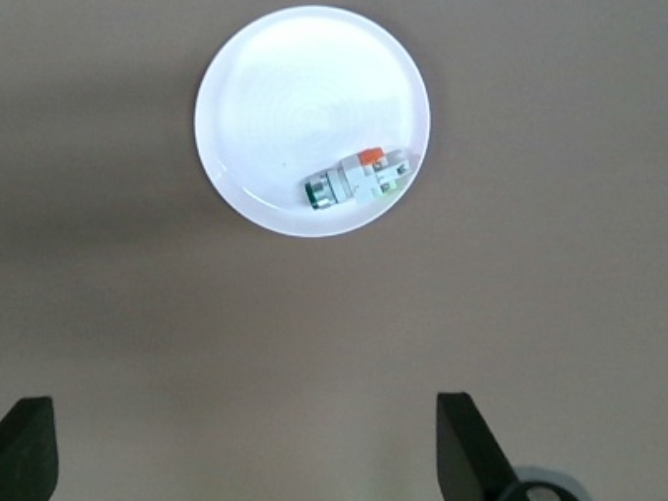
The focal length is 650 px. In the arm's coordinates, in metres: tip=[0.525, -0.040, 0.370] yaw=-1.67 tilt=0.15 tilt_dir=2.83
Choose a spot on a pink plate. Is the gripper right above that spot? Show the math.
Pink plate: at (269, 119)
Where the gripper would land: (285, 124)
Gap right in the image ≈ -0.012 m
Gap up in the image ≈ 0.004 m
Image right, in the arm's axes = (cos(yaw), sin(yaw)) = (cos(-1.67), sin(-1.67)) = (-0.099, -0.995)
Image up, in the arm's axes = (-sin(yaw), cos(yaw)) = (0.995, -0.099)
Move = gap right × image right + gap up × image up = -0.012 × (-0.099, -0.995) + 0.004 × (0.995, -0.099) = (0.005, 0.012) m
Target = tip + move = (0.525, -0.040) + (0.005, 0.012) = (0.530, -0.028) m
Distance to move = √(0.005² + 0.012²) = 0.013 m
Lined up (within 0.02 m)? 0.013 < 0.02, so yes
